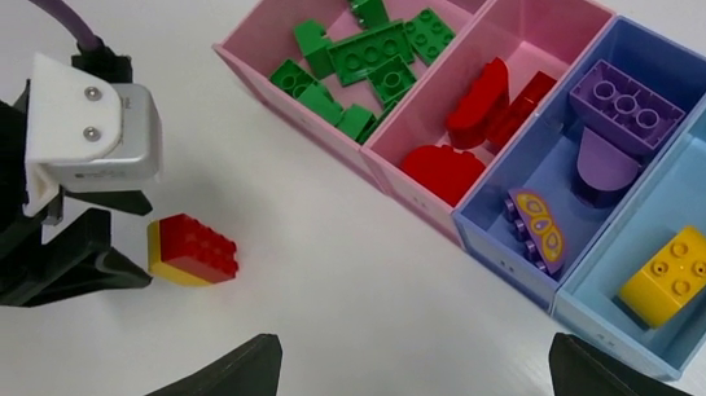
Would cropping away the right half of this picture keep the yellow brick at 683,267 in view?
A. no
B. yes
A
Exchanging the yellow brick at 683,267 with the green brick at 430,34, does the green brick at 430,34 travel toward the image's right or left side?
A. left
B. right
B
